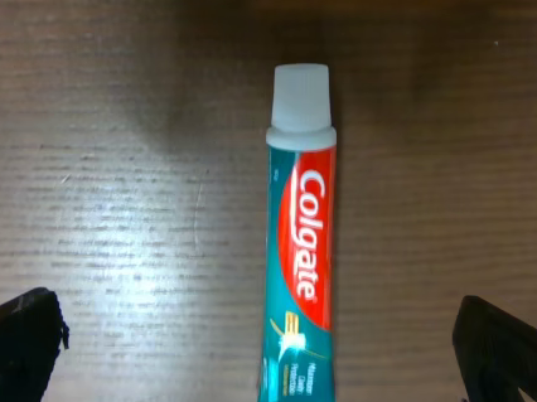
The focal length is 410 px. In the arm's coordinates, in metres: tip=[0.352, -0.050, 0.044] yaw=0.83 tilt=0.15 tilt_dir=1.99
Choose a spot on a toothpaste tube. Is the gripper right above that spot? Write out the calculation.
Toothpaste tube: at (301, 135)
Spot straight below the gripper: (242, 226)
Offset right in the image ≈ 0.017 m
Offset up in the image ≈ 0.037 m
Image right, in the arm's axes = (cos(yaw), sin(yaw)) = (cos(0.83), sin(0.83)) = (0.675, 0.738)
Image up, in the arm's axes = (-sin(yaw), cos(yaw)) = (-0.738, 0.675)
Move = offset right · image right + offset up · image up = 0.017 · (0.675, 0.738) + 0.037 · (-0.738, 0.675) = (-0.016, 0.038) m
Target = tip + move = (0.352, -0.050) + (-0.016, 0.038) = (0.336, -0.012) m
Distance to move = √((-0.016)² + 0.038²) = 0.041 m
Lined up (within 0.02 m)? 0.041 ≥ 0.02, so no
